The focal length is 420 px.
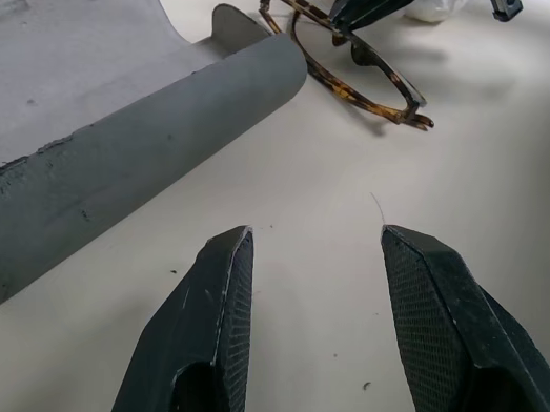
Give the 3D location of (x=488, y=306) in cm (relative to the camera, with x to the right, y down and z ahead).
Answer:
(3.5, 1.6, 6.7)

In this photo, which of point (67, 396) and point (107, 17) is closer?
point (67, 396)

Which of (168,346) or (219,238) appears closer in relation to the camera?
(168,346)

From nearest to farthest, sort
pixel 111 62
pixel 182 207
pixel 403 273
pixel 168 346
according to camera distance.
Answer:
pixel 168 346 → pixel 403 273 → pixel 182 207 → pixel 111 62

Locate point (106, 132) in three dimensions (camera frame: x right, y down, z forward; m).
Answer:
(-0.052, -0.023, 0.127)

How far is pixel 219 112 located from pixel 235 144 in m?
0.016

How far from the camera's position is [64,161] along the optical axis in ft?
0.387

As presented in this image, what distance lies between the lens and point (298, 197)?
0.519 feet

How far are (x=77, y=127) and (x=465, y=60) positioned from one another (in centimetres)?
21.3

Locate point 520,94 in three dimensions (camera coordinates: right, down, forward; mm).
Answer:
(135, -62, 223)

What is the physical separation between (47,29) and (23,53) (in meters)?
0.015

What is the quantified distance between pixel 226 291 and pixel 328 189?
3.85 inches

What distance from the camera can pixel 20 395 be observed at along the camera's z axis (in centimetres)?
10.1

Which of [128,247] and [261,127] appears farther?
[261,127]

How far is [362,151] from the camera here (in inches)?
7.04

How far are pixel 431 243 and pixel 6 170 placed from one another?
10.5 cm

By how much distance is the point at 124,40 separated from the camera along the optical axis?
20.5 cm

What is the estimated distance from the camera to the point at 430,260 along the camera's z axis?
7.7 centimetres

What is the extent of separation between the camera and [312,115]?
0.630 feet

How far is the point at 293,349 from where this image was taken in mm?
117

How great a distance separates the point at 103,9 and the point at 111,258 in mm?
130

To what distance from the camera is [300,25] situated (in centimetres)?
24.1

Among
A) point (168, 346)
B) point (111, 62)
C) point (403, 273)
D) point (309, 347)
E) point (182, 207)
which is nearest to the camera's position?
point (168, 346)
